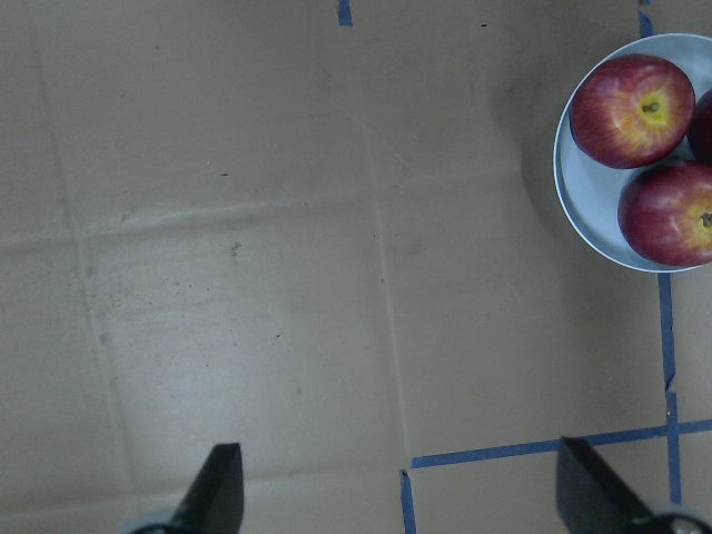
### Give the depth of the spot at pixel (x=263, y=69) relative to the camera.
41.1 cm

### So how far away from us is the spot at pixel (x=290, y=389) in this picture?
44.1 cm

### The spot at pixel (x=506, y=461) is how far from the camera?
44.8 cm

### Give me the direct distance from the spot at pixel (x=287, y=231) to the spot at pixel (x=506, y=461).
27.4 cm

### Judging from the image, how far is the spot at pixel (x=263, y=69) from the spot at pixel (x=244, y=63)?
1.6 cm

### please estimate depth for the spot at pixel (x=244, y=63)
41.1 cm

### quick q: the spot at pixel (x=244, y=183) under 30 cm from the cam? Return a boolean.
False

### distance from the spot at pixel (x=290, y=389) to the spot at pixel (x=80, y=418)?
18.4 cm

